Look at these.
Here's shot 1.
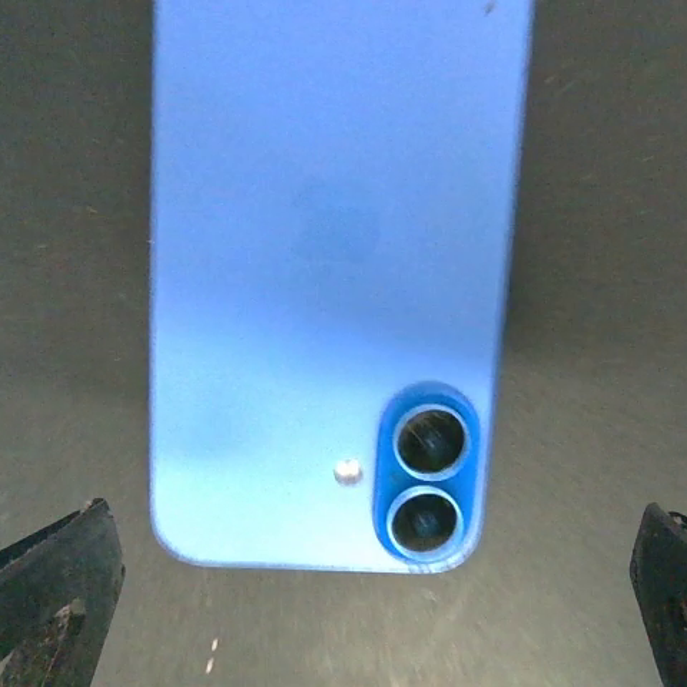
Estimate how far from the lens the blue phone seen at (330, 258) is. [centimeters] 10.6 cm.
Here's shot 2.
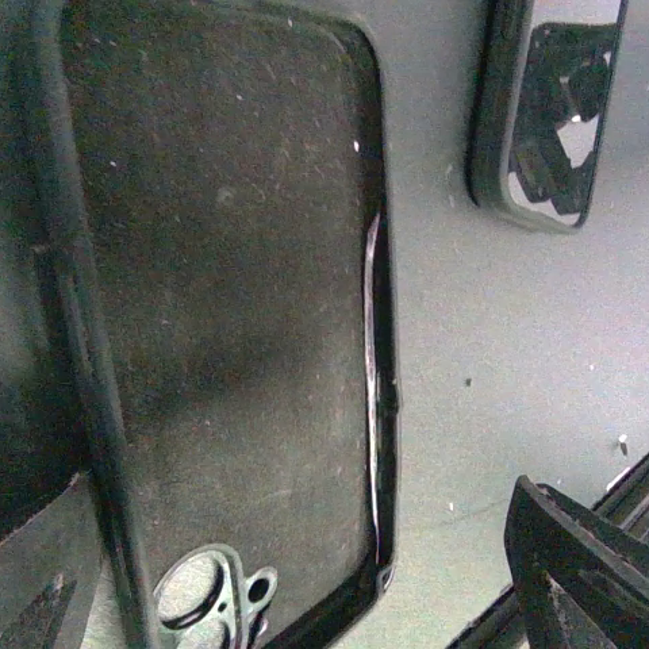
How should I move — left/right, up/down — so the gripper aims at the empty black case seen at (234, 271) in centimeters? Left: 1.5 cm; up: 3.4 cm.
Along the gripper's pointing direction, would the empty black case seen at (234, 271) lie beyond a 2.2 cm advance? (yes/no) Yes.
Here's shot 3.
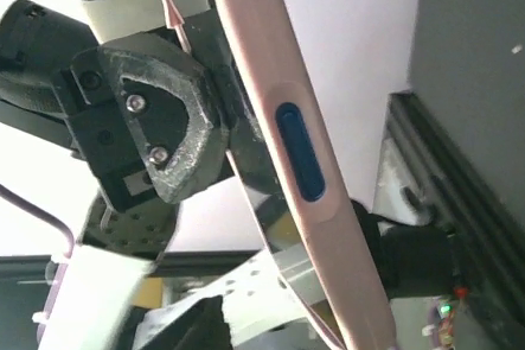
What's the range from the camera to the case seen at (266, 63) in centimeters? 8.1 cm.
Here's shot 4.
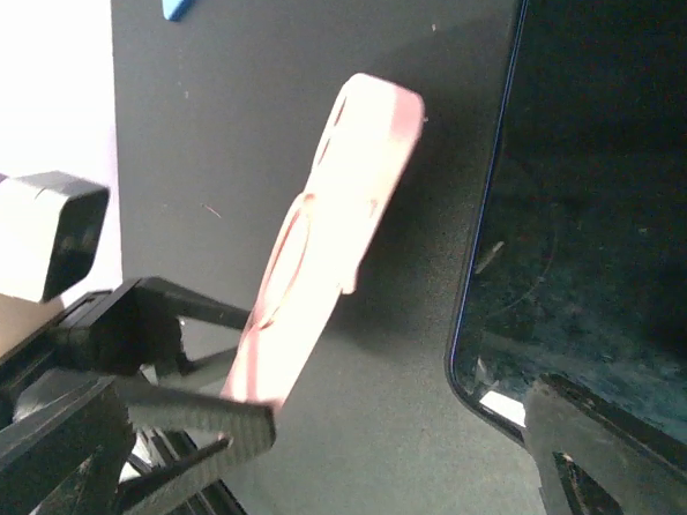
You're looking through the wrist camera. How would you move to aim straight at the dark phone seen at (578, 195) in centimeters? Right: 6.3 cm; up: 3.3 cm.
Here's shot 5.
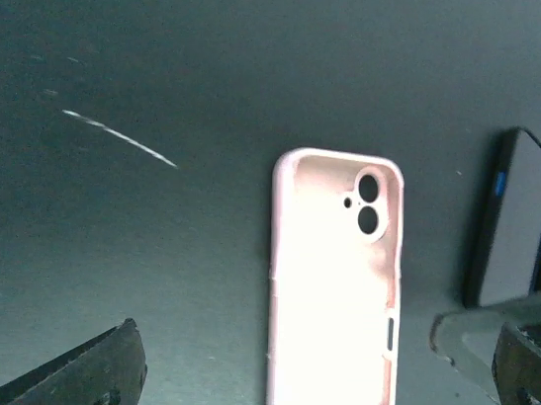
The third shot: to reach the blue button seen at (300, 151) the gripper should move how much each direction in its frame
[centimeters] Left: 0.8 cm; up: 3.5 cm; forward: 0.8 cm.
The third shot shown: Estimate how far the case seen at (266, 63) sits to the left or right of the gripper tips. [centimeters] Left: 1.4 cm.
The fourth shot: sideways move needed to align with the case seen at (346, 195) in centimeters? Right: 0.6 cm.
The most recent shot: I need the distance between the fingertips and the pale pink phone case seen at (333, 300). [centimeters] 11.0 cm.
